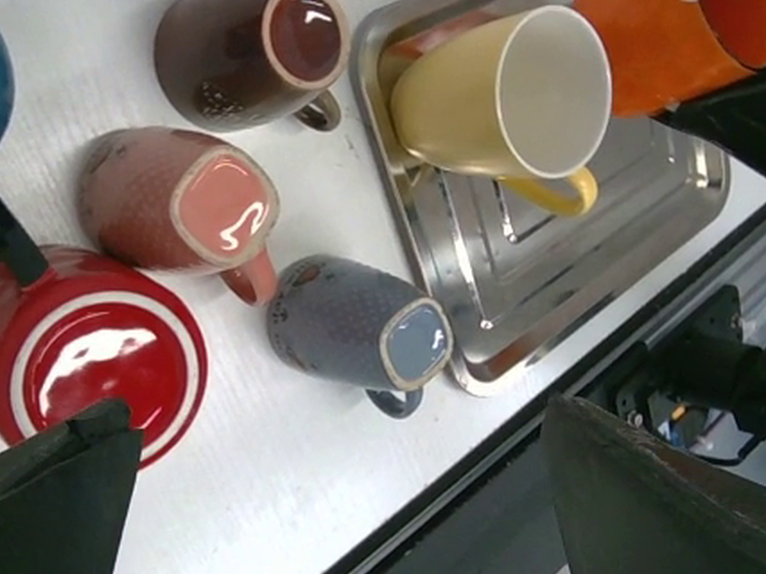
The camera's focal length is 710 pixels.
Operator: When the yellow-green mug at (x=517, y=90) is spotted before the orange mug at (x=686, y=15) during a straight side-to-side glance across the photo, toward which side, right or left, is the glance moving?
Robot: Right
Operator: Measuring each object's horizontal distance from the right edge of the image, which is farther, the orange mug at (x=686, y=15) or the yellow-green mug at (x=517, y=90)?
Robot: The yellow-green mug
